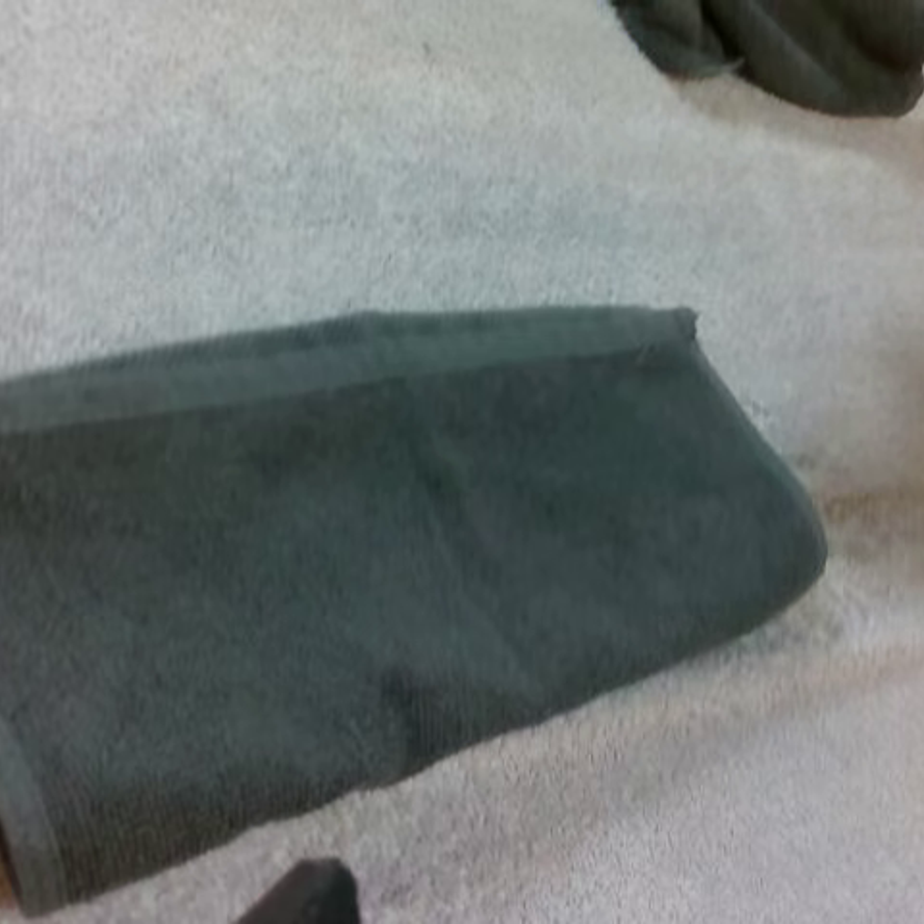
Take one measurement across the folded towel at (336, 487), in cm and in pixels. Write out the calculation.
Physical size ≈ 13.8 cm
Endpoints: (277, 330), (438, 759)
Size in pixels = √((438 - 277)² + (759 - 330)²) = 458 px
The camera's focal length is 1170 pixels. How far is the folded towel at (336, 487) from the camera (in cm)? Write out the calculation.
Distance = focal length · physical size / size in pixels = 1170 · 13.8 / 458 = 35.3 cm
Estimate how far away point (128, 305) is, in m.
0.332
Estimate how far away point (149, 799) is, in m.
0.256
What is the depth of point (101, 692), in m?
0.268
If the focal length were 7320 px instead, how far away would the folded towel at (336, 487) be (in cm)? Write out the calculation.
Distance = focal length · physical size / size in pixels = 7320 · 13.8 / 458 = 220.6 cm
